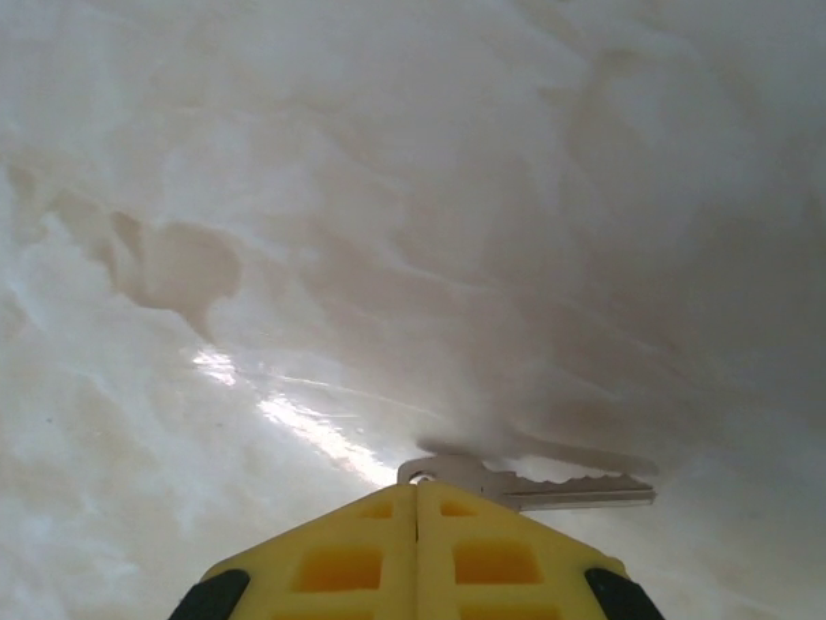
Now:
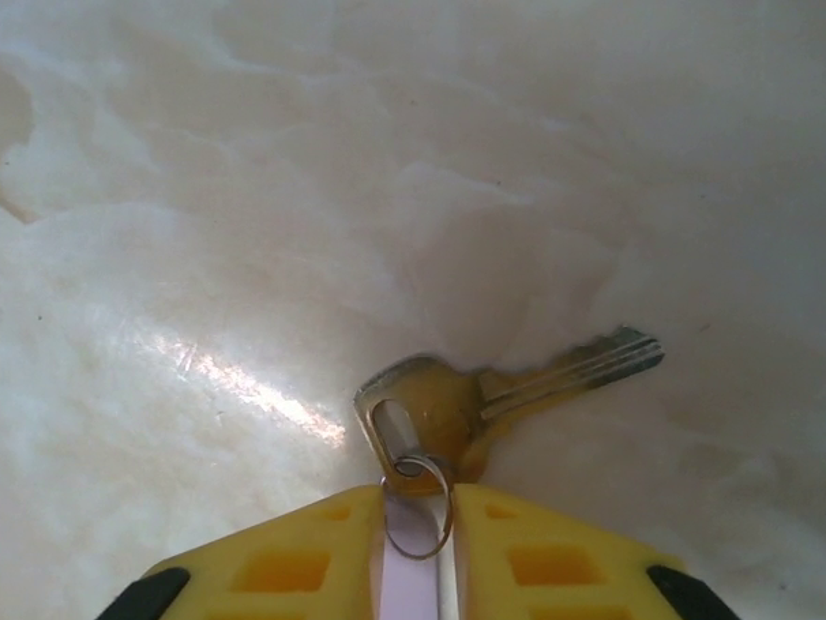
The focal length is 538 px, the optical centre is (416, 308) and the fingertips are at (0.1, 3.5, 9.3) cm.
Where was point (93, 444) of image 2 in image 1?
[243, 525]
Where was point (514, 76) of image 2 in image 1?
[620, 309]
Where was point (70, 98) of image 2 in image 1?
[271, 272]
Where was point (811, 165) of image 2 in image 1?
out of view
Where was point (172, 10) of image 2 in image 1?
[362, 224]
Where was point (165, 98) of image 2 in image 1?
[345, 283]
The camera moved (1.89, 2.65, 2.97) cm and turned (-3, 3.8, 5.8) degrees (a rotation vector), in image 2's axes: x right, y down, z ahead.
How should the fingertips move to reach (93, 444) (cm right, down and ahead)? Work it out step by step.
In image 1: (243, 525)
Lens distortion: small
Corrected for the turn = (243, 525) rotated by (3, -3.8, -5.8) degrees = (228, 515)
Parallax in x = 228 − 93 = 135 px
Pixels from centre = 228 − 416 = -188 px
Depth = (focal length × move right − pixels from centre × move ahead) ÷ parallax = (538 × 1.89 − (-188) × 2.97) ÷ 135 = (1016.82 − (-558.36)) ÷ 135 = 1575.18 ÷ 135 = 11.7 cm
Right of the camera = (x − centre x) × depth ÷ focal length = (93 − 416) × 11.7 ÷ 538 = -7.0 cm
Down from the camera = (y − centre y) × depth ÷ focal length = (444 − 308) × 11.7 ÷ 538 = 3.0 cm
Offset = (right, down, depth) − fingertips = (-7.0, 3.0, 11.7) − (0.1, 3.5, 9.3) = (-7.1, -0.5, 2.4) cm
Between the fingers? no
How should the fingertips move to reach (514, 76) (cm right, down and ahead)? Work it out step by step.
In image 1: (620, 309)
Lens distortion: small
Corrected for the turn = (620, 309) rotated by (3, -3.8, -5.8) degrees = (578, 263)
Parallax in y = 263 − 76 = 187 px
Pixels from centre = 263 − 308 = -45 px
Depth = (focal length × move down − pixels from centre × move ahead) ÷ parallax = (538 × 2.65 − (-45) × 2.97) ÷ 187 = (1425.7 − (-133.65)) ÷ 187 = 1559.35 ÷ 187 = 8.3 cm
Right of the camera = (x − centre x) × depth ÷ focal length = (514 − 416) × 8.3 ÷ 538 = 1.5 cm
Down from the camera = (y − centre y) × depth ÷ focal length = (76 − 308) × 8.3 ÷ 538 = -3.6 cm
Offset = (right, down, depth) − fingertips = (1.5, -3.6, 8.3) − (0.1, 3.5, 9.3) = (1.4, -7.1, -1.0) cm
Between the fingers? no
